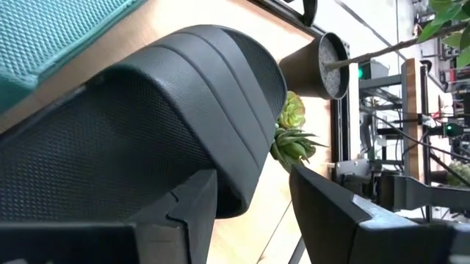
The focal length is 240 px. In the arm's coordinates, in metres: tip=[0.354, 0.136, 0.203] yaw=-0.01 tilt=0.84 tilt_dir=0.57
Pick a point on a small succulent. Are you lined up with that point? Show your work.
Small succulent: at (289, 136)
Where the gripper would land, going straight down: (229, 172)
Offset right in the image ≈ 0.214 m
Offset up in the image ≈ 0.033 m
Image right, in the arm's axes = (cos(yaw), sin(yaw)) = (cos(-0.01), sin(-0.01)) = (1.000, -0.010)
Image up, in the arm's axes = (-sin(yaw), cos(yaw)) = (0.010, 1.000)
Move = offset right × image right + offset up × image up = 0.214 × (1.000, -0.010) + 0.033 × (0.010, 1.000) = (0.214, 0.031) m
Target = tip + move = (0.354, 0.136) + (0.214, 0.031) = (0.568, 0.167) m
Length of the move = √(0.214² + 0.031²) = 0.216 m
Lined up (within 0.02 m)? 0.216 ≥ 0.02, so no
